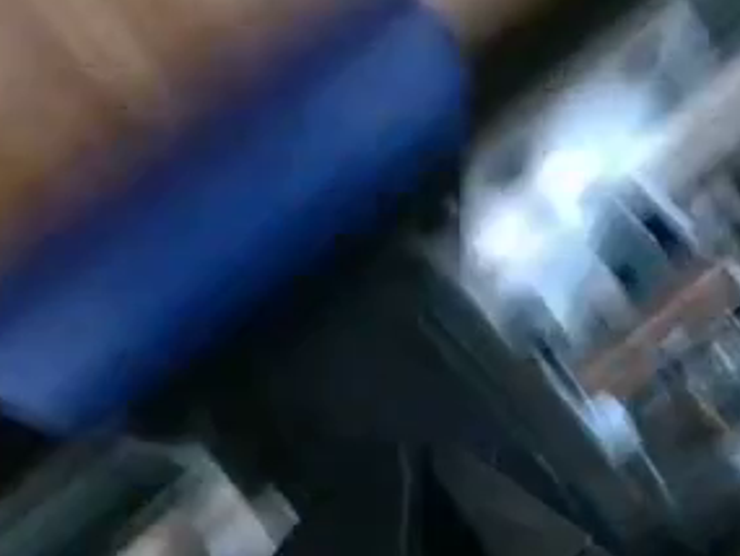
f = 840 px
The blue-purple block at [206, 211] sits 11 centimeters from the camera.
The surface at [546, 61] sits 14 centimeters from the camera.
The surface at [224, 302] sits 12 centimeters from the camera.
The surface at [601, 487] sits 14 centimeters from the camera.
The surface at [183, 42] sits 11 centimeters from the camera.
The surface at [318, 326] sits 13 centimeters from the camera.
